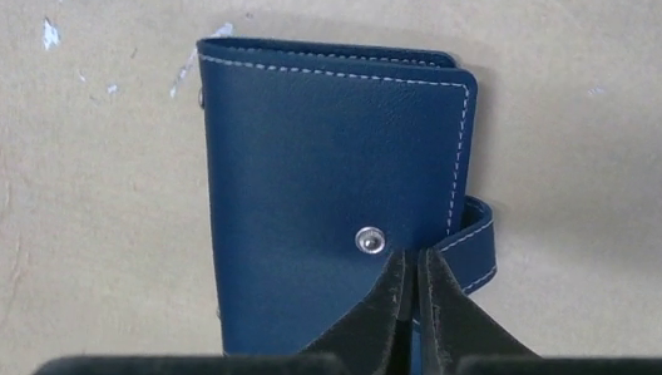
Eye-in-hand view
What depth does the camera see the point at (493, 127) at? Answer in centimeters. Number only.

15.4

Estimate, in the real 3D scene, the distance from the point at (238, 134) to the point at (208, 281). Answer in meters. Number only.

0.068

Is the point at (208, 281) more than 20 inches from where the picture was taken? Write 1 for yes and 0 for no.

0

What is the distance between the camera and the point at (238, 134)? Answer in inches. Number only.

6.1

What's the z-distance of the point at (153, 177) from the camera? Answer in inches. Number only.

7.5

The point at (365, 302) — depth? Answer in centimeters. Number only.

10.2

